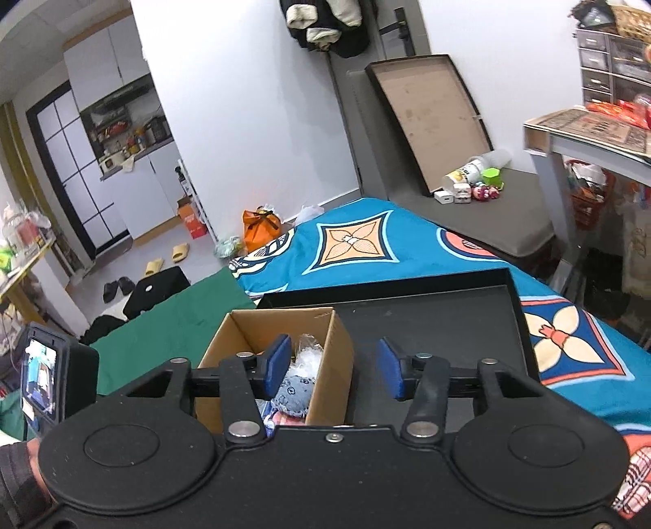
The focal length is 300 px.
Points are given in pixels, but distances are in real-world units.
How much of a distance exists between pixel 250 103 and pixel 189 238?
1.22 m

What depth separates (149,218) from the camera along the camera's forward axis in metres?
2.39

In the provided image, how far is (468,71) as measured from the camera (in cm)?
77.8

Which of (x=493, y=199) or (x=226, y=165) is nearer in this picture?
(x=493, y=199)

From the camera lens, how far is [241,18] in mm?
1088

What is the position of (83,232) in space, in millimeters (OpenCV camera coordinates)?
(-2730, -396, 2447)

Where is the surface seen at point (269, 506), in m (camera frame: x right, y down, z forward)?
(-0.010, 0.038, 0.036)

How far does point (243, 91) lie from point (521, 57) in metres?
1.27

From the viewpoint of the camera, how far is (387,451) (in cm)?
5.0

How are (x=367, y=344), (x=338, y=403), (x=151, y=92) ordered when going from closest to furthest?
(x=338, y=403) < (x=367, y=344) < (x=151, y=92)

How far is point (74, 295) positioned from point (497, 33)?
11.341 feet

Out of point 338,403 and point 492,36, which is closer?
point 338,403

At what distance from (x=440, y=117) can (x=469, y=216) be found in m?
0.37

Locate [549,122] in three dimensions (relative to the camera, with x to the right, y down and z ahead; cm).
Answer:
(31.3, -21.2, 32.2)

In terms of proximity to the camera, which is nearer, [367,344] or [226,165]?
[367,344]

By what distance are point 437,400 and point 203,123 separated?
1.60m

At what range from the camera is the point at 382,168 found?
800mm

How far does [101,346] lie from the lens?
582 mm

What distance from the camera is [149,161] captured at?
216.6 centimetres

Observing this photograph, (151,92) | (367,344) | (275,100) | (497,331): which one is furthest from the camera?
(151,92)

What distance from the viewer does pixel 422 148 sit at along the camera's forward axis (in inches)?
30.76

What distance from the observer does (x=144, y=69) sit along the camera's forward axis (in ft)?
6.02

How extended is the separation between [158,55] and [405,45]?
3.745 feet
